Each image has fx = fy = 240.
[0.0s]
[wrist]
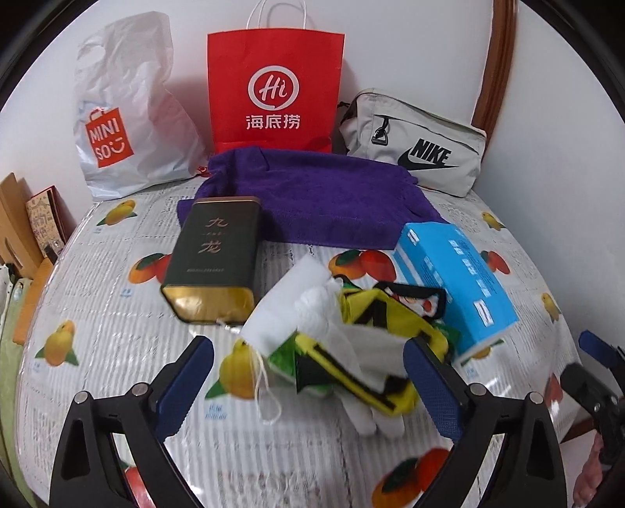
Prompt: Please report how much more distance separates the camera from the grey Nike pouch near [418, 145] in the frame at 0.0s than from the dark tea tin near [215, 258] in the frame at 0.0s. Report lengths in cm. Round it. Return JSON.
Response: {"result_cm": 21}

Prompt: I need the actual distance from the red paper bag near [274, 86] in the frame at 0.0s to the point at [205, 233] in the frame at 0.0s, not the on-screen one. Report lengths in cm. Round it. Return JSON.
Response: {"result_cm": 30}

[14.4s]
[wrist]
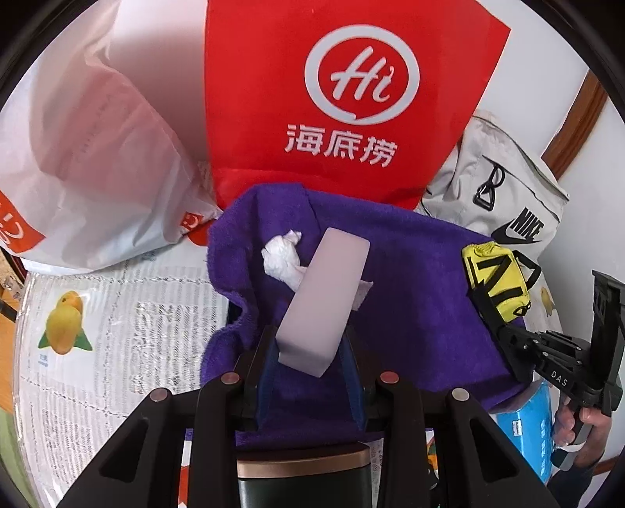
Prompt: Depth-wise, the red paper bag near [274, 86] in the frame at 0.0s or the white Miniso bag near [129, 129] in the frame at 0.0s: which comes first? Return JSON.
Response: {"result": "white Miniso bag"}

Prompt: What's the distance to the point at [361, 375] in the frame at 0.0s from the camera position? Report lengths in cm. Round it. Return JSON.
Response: {"result_cm": 15}

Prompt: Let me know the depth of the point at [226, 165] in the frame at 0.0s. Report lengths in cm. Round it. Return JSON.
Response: {"result_cm": 35}

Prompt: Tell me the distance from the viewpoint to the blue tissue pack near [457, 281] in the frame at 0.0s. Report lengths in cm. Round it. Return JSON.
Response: {"result_cm": 20}

